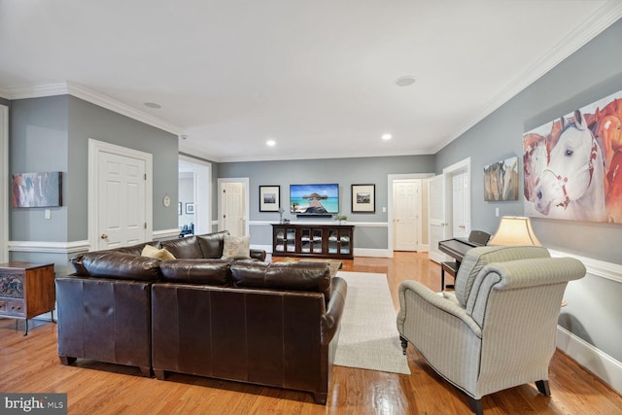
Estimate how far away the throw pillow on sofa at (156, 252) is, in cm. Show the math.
Opposite edges: (141, 251), (176, 258)
True size ≈ 34.5 cm
Size in the image = √((176 - 141)² + (258 - 251)²) = 36 px
Focal length ≈ 260 px
Distance = focal length × true size / size in the image = 260 × 34.5 / 36 = 249.2 cm
